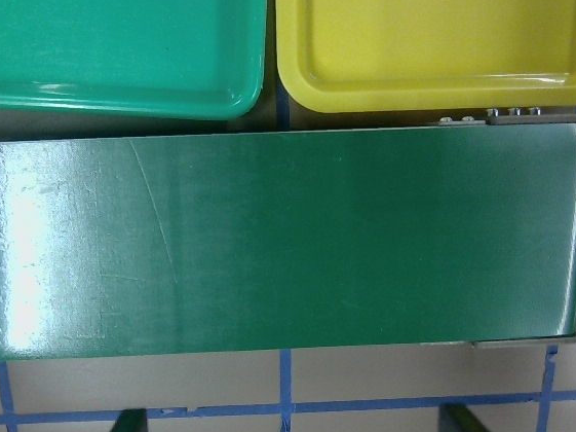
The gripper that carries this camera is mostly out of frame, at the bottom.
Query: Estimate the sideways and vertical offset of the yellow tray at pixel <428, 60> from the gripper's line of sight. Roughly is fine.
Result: right: 12 centimetres, then up: 17 centimetres
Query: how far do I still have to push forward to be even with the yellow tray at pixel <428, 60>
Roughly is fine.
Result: approximately 22 centimetres
